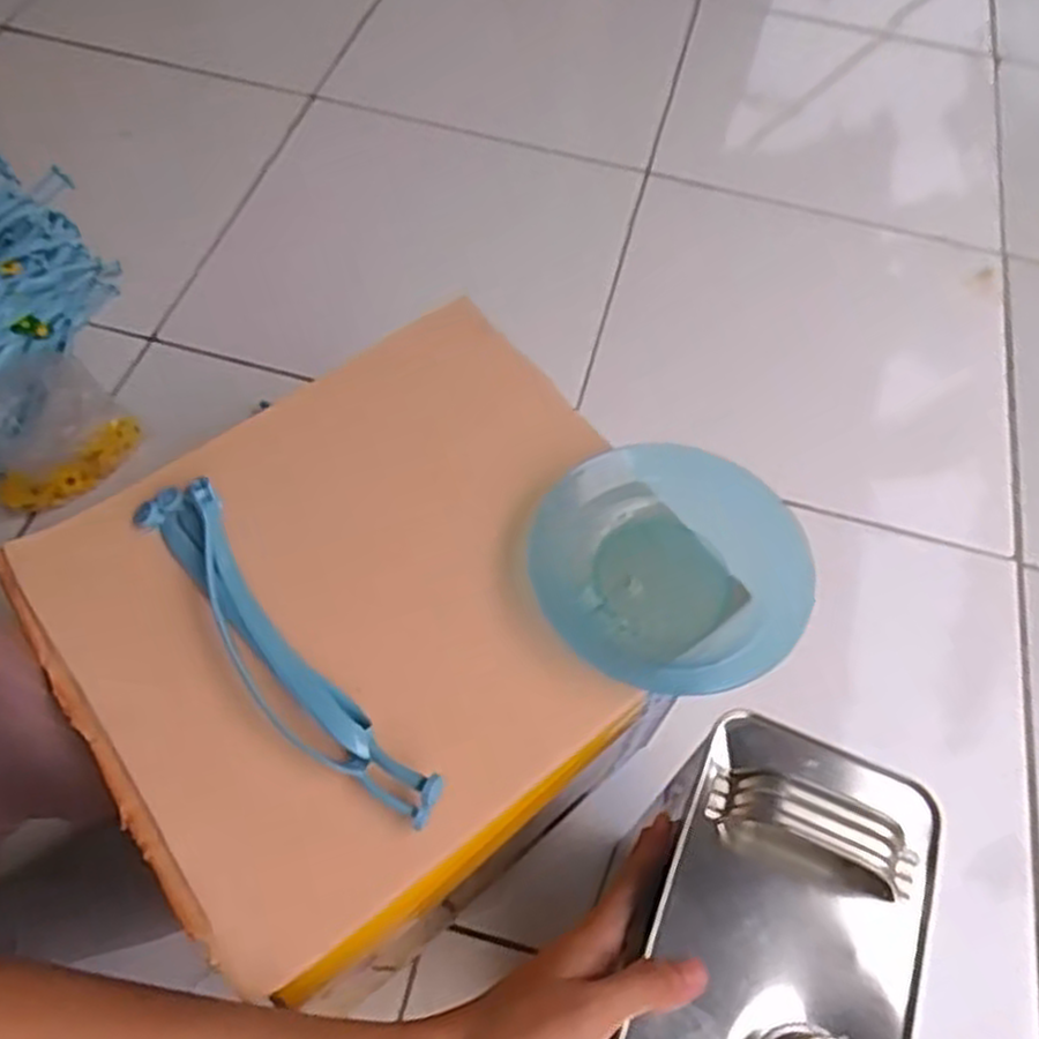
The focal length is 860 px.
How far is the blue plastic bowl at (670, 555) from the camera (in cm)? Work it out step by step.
Edges: (528, 571), (815, 571)
Physical size ≈ 13.8 cm
Size in pixels = 815 - 528 = 287 px
Depth = focal length · physical size / size in pixels = 860 · 13.8 / 287 = 41.4 cm
